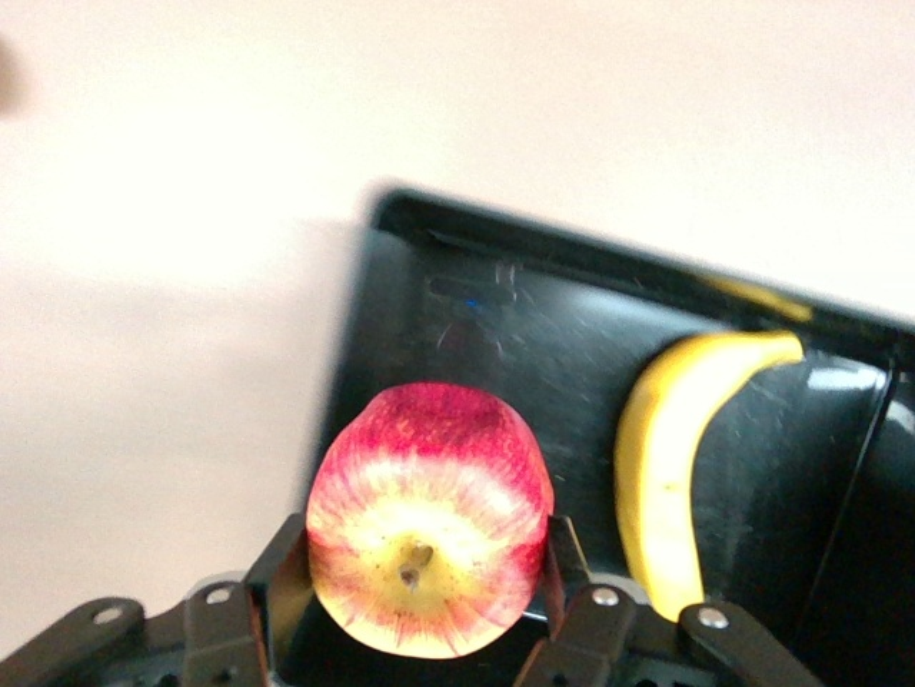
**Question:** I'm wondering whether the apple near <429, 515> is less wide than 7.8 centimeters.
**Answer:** yes

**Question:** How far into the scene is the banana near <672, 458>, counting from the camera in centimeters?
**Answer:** 30.3 centimeters

